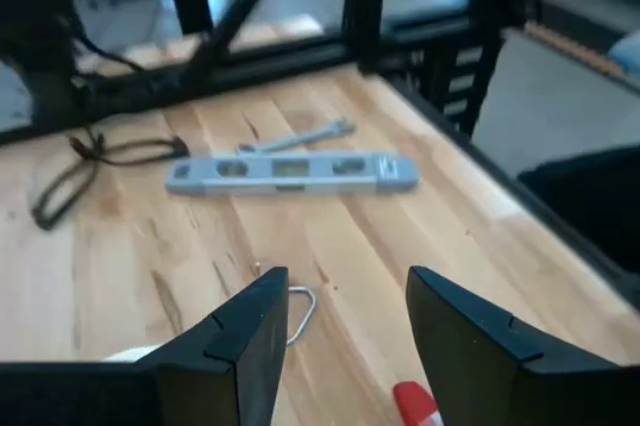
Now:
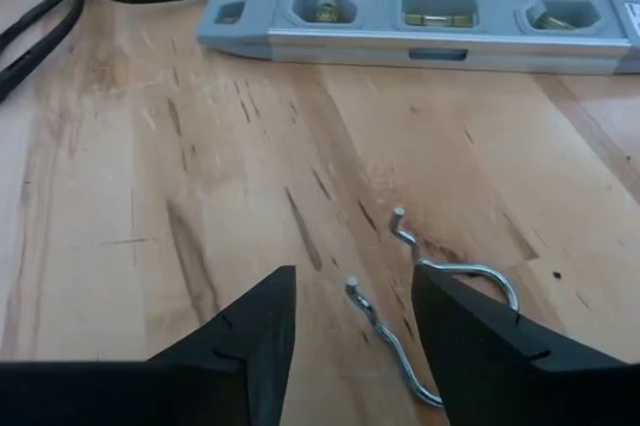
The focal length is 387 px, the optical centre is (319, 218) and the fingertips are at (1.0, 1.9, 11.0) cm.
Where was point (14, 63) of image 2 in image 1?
[59, 205]
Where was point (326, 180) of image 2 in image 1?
[233, 255]
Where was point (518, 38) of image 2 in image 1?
[326, 178]
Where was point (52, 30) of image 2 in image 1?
[80, 184]
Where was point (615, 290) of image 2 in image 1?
[360, 292]
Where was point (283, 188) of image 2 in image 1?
[211, 261]
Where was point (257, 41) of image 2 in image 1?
[197, 186]
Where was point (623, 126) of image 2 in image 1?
[377, 218]
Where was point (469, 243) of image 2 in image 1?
[297, 277]
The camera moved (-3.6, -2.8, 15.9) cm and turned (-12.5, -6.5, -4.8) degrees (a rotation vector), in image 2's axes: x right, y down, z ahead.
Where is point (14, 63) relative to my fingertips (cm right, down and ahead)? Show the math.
Match in image 1: (59, 205)
Lens distortion: small
Without the rotation = (59, 205) rotated by (12.5, 6.5, 4.8) degrees = (116, 103)
Parallax in x = 116 - 14 = 102 px
Pixels from centre = 116 - 319 = -203 px
Depth = (focal length × move right - pixels from centre × move ahead) / parallax = (387 × (-3.6) - (-203) × 15.9) / 102 = (-1393.2 - (-3227.7)) / 102 = 1834.5 / 102 = 18.0 cm
Right of the camera ≈ -14.4 cm
Down from the camera ≈ -7.3 cm
Offset = (right, down, depth) - fingertips = (-14.4, -7.3, 18.0) - (1.0, 1.9, 11.0) = (-15.4, -9.2, 7.0) cm
Is that point where the fingertips would close? no
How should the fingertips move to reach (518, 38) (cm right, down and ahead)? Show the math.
Match in image 1: (326, 178)
Lens distortion: small
Without the rotation = (326, 178) rotated by (12.5, 6.5, 4.8) degrees = (379, 91)
Parallax in x = 379 - 518 = -139 px
Pixels from centre = 379 - 319 = 60 px
Depth = (focal length × move right - pixels from centre × move ahead) / parallax = (387 × (-3.6) - 60 × 15.9) / (-139) = (-1393.2 - 954) / (-139) = -2347.2 / (-139) = 16.9 cm
Right of the camera = (x - centre x) × depth / focal length = (518 - 319) × 16.9 / 387 = 8.7 cm
Down from the camera = (y - centre y) × depth / focal length = (38 - 218) × 16.9 / 387 = -7.9 cm
Offset = (right, down, depth) - fingertips = (8.7, -7.9, 16.9) - (1.0, 1.9, 11.0) = (7.7, -9.8, 5.9) cm
Is that point where the fingertips would close? no
